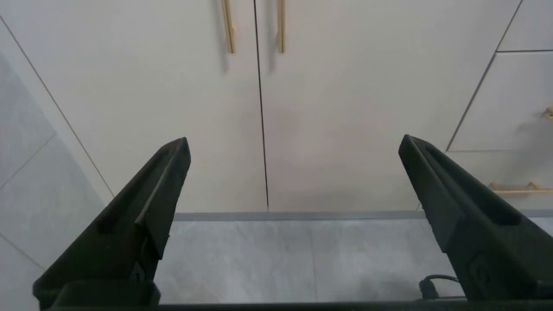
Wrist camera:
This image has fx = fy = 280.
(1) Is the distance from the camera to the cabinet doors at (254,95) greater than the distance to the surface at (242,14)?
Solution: Yes
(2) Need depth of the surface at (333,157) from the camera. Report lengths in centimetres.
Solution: 66.5 cm
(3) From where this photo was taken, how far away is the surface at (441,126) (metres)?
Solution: 0.600 m
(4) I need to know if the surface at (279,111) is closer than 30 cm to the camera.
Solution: No
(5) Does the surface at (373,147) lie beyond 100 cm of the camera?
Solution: No
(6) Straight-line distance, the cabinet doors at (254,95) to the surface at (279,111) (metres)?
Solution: 0.061 m
